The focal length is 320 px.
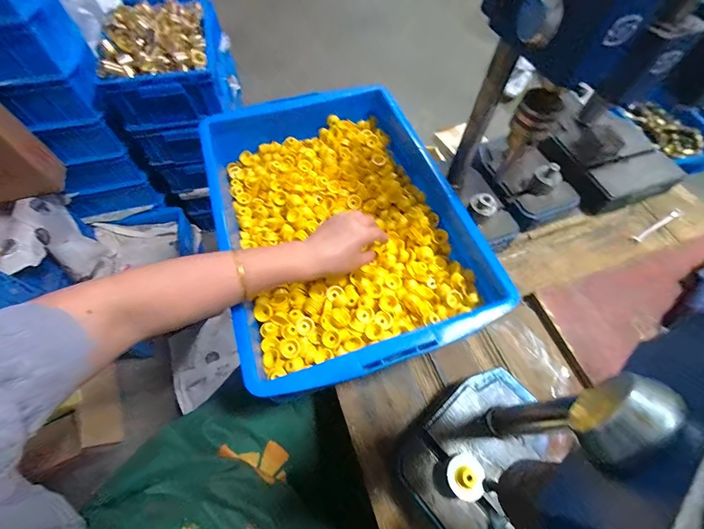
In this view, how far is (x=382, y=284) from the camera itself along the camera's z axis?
18.47 inches

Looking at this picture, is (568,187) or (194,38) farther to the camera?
(194,38)

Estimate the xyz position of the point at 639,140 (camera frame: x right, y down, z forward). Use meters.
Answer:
(0.542, -0.233, 0.599)

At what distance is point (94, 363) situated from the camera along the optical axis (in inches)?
10.88

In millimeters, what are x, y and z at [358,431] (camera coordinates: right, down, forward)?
(8, 227, 432)

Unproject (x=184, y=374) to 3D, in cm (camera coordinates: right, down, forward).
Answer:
(-51.1, 33.3, 96.6)

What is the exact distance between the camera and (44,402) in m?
0.22

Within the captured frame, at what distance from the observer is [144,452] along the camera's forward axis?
39.0 centimetres

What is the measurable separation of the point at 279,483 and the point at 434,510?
19.7cm

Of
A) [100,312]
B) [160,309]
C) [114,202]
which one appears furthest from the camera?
[114,202]

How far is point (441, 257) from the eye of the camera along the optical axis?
50.4cm

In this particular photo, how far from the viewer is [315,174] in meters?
0.57

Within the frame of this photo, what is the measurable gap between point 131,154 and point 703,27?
3.624ft

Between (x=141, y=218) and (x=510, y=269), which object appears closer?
(x=510, y=269)

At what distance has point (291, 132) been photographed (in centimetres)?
62.9

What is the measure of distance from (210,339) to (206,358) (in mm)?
59

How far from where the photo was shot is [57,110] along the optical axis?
2.372 feet

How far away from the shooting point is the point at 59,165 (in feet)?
2.57

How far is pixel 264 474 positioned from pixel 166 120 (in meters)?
0.85

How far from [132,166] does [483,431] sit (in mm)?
1046

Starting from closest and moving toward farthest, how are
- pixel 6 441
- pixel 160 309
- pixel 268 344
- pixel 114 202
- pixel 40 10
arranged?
pixel 6 441 < pixel 160 309 < pixel 268 344 < pixel 40 10 < pixel 114 202

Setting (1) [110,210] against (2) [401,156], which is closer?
(2) [401,156]

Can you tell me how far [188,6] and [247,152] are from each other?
1.679 ft
